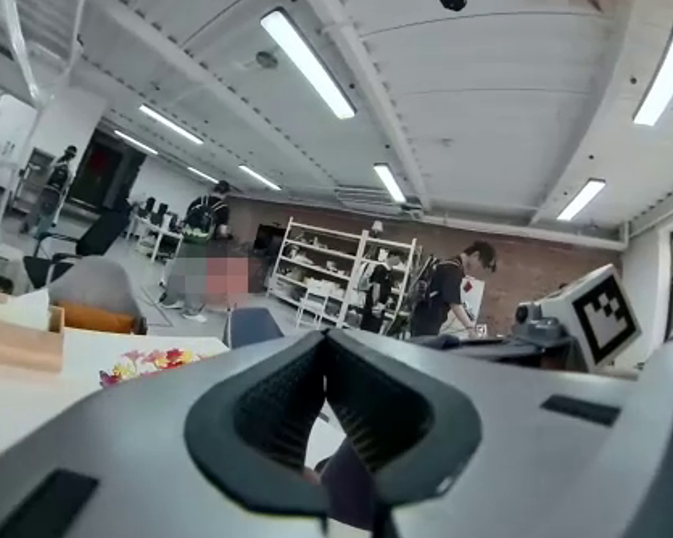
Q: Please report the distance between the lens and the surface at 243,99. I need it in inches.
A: 104.4 in.
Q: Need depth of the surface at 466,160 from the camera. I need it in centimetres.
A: 283.7 cm.
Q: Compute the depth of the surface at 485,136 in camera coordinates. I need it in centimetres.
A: 224.0 cm.
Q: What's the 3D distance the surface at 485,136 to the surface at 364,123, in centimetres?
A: 144.5 cm.
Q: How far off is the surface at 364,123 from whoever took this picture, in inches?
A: 104.1 in.
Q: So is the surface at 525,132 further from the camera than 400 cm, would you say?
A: No.
